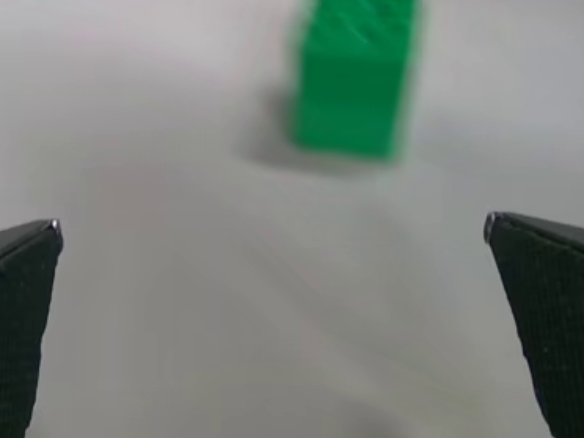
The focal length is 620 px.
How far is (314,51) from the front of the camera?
16.3cm

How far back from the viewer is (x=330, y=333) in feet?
0.475

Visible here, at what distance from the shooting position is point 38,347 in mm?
87

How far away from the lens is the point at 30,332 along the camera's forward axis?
8.2 cm

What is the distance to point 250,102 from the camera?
0.202 meters

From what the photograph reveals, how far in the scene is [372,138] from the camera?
0.181 m

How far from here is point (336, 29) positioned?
16.6 cm

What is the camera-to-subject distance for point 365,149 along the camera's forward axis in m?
0.184

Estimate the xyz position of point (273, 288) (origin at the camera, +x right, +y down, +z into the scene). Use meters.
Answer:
(-0.005, 0.017, 0.156)

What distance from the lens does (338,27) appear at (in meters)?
0.167
